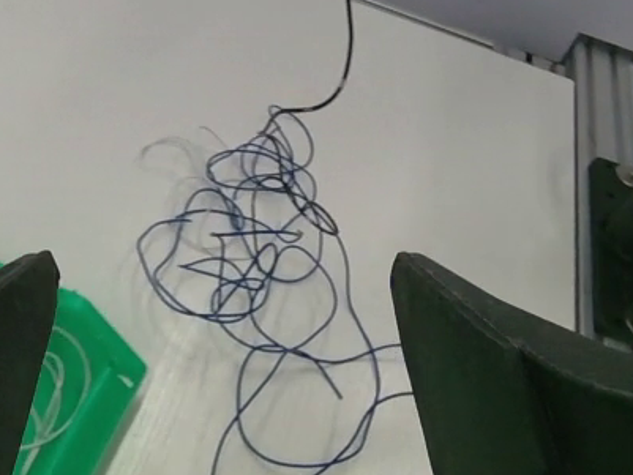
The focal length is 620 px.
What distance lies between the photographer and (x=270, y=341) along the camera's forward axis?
1.384ft

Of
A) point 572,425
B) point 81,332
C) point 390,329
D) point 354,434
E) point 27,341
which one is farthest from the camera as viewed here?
point 390,329

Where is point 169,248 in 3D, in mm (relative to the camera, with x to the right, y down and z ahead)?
(-107, 8, 442)

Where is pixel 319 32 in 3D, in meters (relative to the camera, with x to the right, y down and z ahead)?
(0.003, -0.217, 0.646)

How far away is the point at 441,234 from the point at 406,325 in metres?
0.384

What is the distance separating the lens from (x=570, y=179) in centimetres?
60.4

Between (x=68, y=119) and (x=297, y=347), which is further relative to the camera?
(x=68, y=119)

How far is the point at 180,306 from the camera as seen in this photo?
417mm

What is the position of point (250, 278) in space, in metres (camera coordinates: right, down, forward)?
(-0.048, 0.029, 0.446)

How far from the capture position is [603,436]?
0.225 feet

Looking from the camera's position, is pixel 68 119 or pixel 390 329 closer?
pixel 390 329

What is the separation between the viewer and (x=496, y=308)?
4.24 inches

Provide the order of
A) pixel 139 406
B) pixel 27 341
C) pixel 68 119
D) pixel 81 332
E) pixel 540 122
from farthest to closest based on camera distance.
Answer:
pixel 540 122 → pixel 68 119 → pixel 139 406 → pixel 81 332 → pixel 27 341

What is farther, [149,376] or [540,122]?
[540,122]

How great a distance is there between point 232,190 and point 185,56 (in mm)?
168

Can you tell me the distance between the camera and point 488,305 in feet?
0.359

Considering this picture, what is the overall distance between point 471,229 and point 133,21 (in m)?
0.373

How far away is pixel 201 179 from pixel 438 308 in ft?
1.272

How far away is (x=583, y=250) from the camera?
549 millimetres

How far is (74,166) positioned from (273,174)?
6.29 inches

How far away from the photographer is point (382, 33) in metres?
0.672

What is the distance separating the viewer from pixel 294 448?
0.385 metres

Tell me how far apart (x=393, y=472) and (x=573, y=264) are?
0.826 feet
